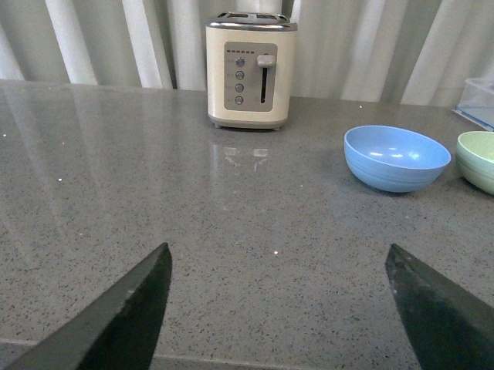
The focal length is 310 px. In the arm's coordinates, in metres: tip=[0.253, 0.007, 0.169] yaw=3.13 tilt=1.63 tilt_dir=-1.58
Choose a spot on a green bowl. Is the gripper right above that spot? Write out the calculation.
Green bowl: at (478, 159)
Going straight down, the gripper lands: below the image
Error right in the image: about 0.297 m
Error up in the image: about 0.292 m
Image right, in the arm's axes = (cos(yaw), sin(yaw)) = (cos(3.13), sin(3.13)) = (-1.000, 0.012)
Image up, in the arm's axes = (-sin(yaw), cos(yaw)) = (-0.012, -1.000)
Move = error right * image right + error up * image up = 0.297 * (-1.000, 0.012) + 0.292 * (-0.012, -1.000) = (-0.301, -0.288) m
New position = tip + move = (0.253, 0.007) + (-0.301, -0.288) = (-0.048, -0.281) m
Distance to move = sqrt((-0.301)^2 + (-0.288)^2) = 0.417 m
Lined up (within 0.02 m)? 0.417 >= 0.02, so no
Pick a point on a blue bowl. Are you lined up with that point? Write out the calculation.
Blue bowl: at (397, 157)
Going straight down, the gripper lands: below the image
Error right in the image: about 0.228 m
Error up in the image: about 0.367 m
Image right, in the arm's axes = (cos(yaw), sin(yaw)) = (cos(3.13), sin(3.13)) = (-1.000, 0.012)
Image up, in the arm's axes = (-sin(yaw), cos(yaw)) = (-0.012, -1.000)
Move = error right * image right + error up * image up = 0.228 * (-1.000, 0.012) + 0.367 * (-0.012, -1.000) = (-0.232, -0.364) m
New position = tip + move = (0.253, 0.007) + (-0.232, -0.364) = (0.021, -0.357) m
Distance to move = sqrt((-0.232)^2 + (-0.364)^2) = 0.432 m
Lined up (within 0.02 m)? 0.432 >= 0.02, so no
